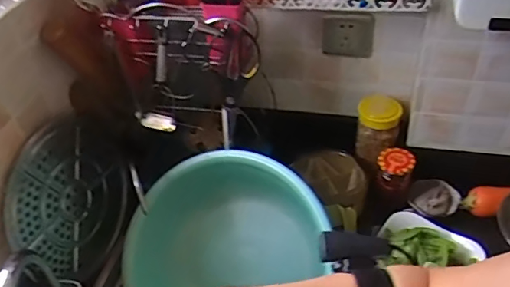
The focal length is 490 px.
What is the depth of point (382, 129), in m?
0.92
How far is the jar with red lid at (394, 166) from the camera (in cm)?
91.9
